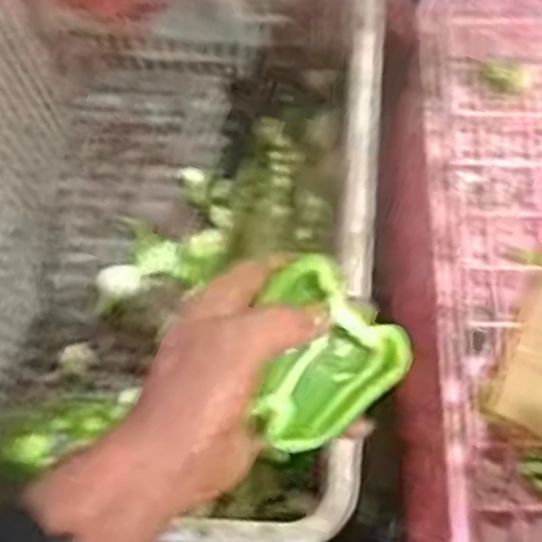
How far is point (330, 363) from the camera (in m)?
0.42
